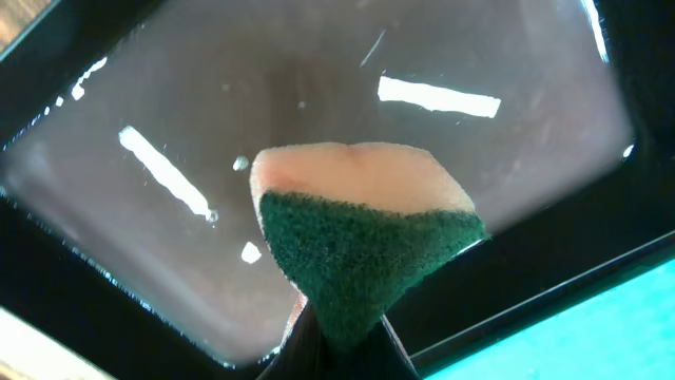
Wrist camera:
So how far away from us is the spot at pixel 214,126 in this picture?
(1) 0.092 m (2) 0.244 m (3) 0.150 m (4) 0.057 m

3

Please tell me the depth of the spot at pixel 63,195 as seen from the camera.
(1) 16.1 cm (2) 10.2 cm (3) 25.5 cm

1

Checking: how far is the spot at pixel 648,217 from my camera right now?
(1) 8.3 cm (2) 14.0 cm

2

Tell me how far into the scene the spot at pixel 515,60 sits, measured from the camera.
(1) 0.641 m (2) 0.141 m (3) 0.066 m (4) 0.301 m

2

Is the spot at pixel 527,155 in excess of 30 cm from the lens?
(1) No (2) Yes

1

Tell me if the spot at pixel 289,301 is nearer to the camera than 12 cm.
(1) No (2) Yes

1

